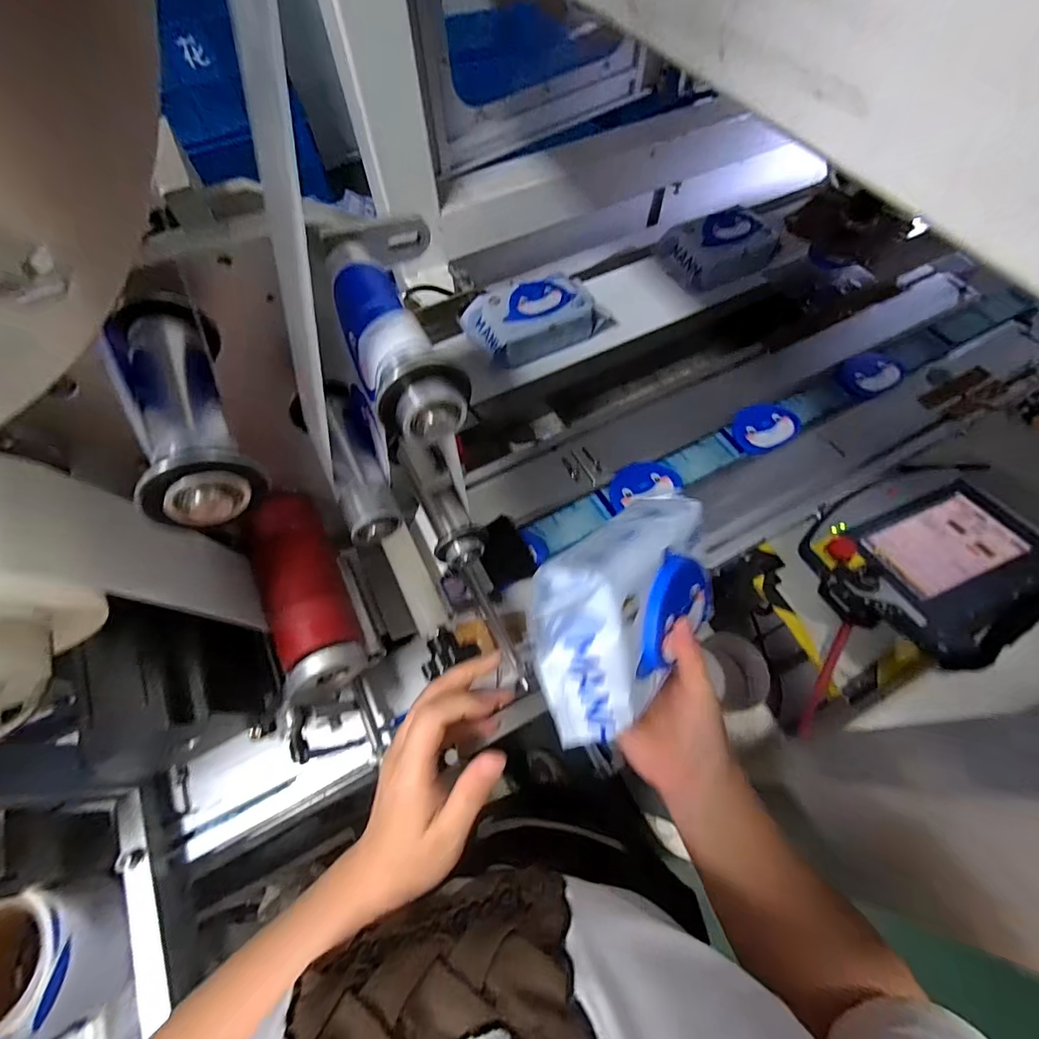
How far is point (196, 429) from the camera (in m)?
0.19
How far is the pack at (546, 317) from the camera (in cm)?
75.0
